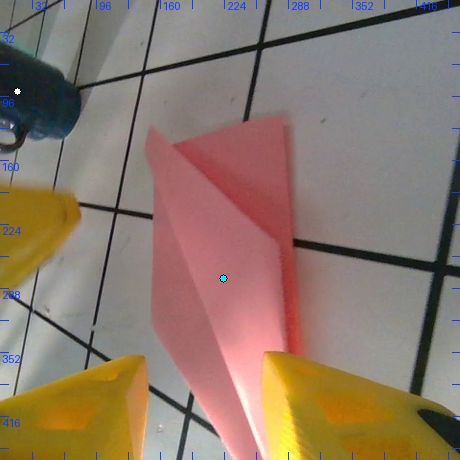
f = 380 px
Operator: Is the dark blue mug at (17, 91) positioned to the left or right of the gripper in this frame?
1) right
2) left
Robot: 2
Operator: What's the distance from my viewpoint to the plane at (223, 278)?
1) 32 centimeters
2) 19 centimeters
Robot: 2
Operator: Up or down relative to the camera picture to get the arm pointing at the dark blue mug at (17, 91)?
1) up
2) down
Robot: 1
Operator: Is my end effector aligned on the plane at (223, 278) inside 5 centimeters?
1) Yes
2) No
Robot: 1
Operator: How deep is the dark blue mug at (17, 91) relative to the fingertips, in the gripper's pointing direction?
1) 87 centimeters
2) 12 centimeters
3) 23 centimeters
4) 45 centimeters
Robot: 3
